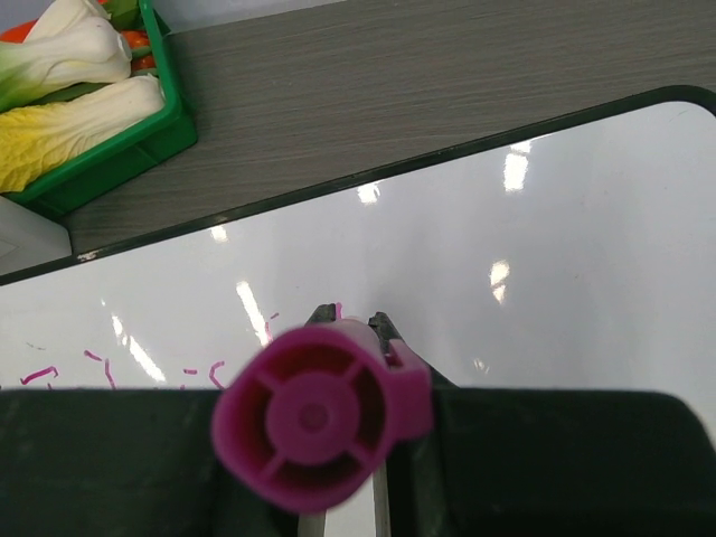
### How far is the board at x=537, y=256 to the spot at pixel x=691, y=257? (Unit: m) Roughly is fine.
0.06 meters

### I want the depth gap: how far behind the spot at pixel x=52, y=461 is the spot at pixel x=691, y=257? (Unit: m) Roughly is fine.
0.14 meters

### If I'm looking through this camera, how far away is the board at x=537, y=256? (Unit: m) Roughly is fine.
0.18 meters

### Depth reading at the spot at pixel x=119, y=416? (Unit: m) Roughly is fine.
0.03 meters

### What distance is the spot at pixel x=642, y=248 from the camera at? (Unit: m) Roughly is fine.
0.18 meters

### depth of the spot at pixel x=229, y=181
(Unit: m) Roughly is fine.
0.45 meters

### How far does the spot at pixel x=197, y=223 lie from the point of view of this shot? (Unit: m) Roughly is fine.
0.21 meters

